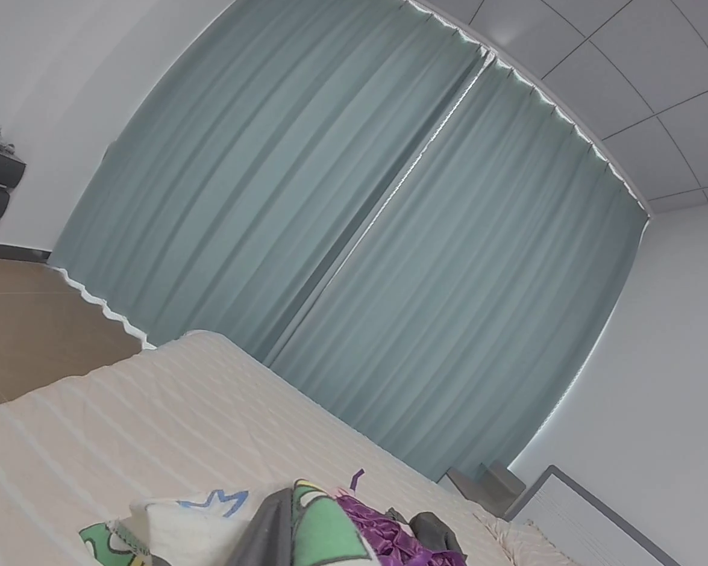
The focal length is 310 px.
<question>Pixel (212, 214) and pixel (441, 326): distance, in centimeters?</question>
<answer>Approx. 144.9 cm.</answer>
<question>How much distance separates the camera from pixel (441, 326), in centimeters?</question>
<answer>Approx. 177.4 cm.</answer>
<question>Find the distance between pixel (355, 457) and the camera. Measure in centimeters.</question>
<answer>Approx. 103.4 cm.</answer>
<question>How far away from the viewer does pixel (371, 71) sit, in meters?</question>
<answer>Approx. 1.787 m.</answer>
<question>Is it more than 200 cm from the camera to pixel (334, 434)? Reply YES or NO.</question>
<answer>NO.</answer>
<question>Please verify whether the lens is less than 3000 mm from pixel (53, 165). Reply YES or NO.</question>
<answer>YES.</answer>
